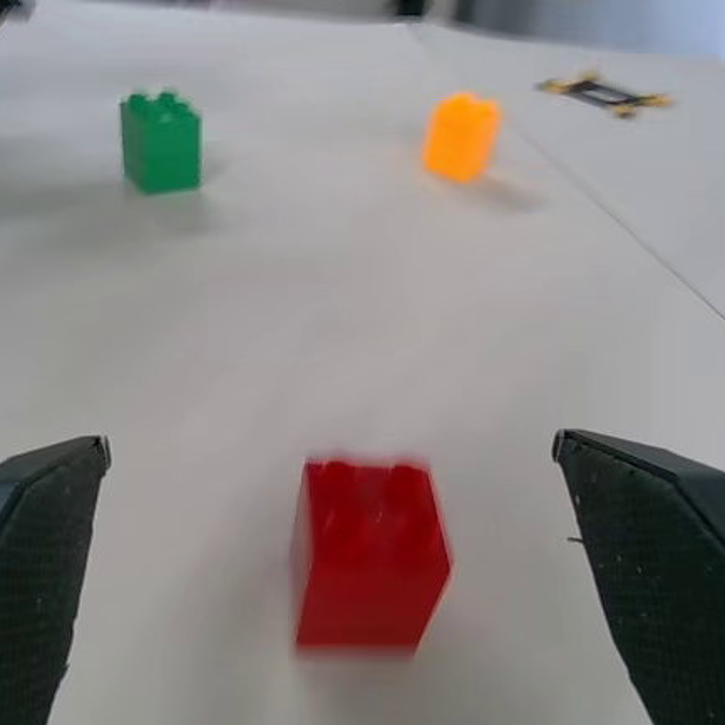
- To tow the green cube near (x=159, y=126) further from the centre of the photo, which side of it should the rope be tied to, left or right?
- left
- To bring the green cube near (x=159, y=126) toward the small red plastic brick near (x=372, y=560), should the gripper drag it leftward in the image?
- no
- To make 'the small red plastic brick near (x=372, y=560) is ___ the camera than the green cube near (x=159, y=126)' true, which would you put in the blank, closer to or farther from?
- closer to
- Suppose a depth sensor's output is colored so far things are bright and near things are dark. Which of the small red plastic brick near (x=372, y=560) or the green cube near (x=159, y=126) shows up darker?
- the small red plastic brick
